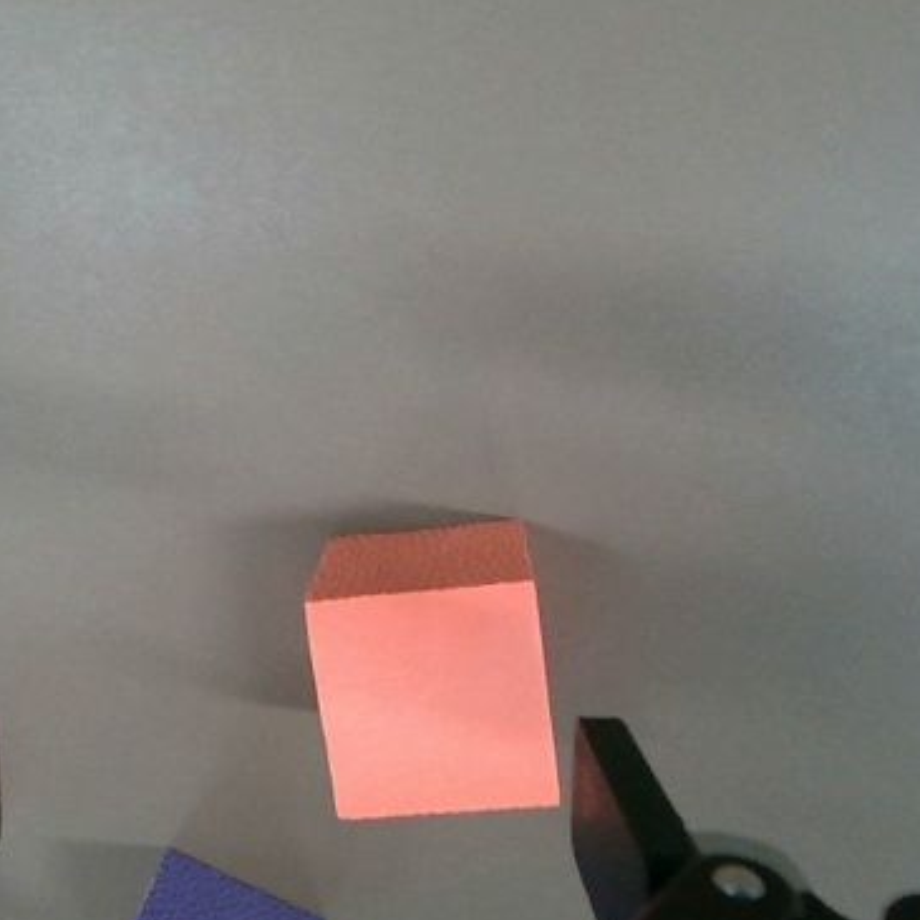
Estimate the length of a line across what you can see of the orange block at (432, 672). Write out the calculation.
Physical span ≈ 5.8 cm
Endpoints: (319, 686), (542, 660)
Span in the image = √((542 - 319)² + (686 - 660)²) = 225 px
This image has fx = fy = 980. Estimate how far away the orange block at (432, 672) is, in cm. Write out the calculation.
Distance = focal length · physical span / span in the image = 980 · 5.8 / 225 = 25.3 cm
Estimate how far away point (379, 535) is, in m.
0.31
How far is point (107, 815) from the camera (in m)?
0.33
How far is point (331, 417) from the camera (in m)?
0.30
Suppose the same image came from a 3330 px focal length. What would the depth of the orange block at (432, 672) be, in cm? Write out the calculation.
Distance = focal length · physical span / span in the image = 3330 · 5.8 / 225 = 85.8 cm
